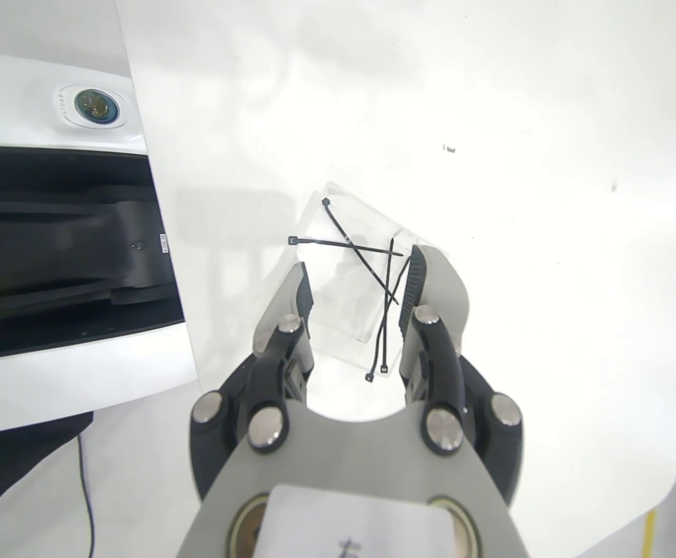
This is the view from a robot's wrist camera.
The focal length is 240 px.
### Estimate the camera's range to the surface at (274, 438). Use mm.
54mm

### how far behind the surface at (247, 167), depth-wise, is the tabletop at (475, 104) in mm?
39mm

### Is the separation between the surface at (206, 70) and the camera under 80mm?
no

### Give the depth of the surface at (513, 273) relative to the camera. Use mm.
226mm

### Say the depth of the surface at (454, 160). Use mm.
195mm

### Depth to the surface at (152, 118), please. Use mm.
138mm

### Depth reading at the surface at (449, 449) in mm?
52mm

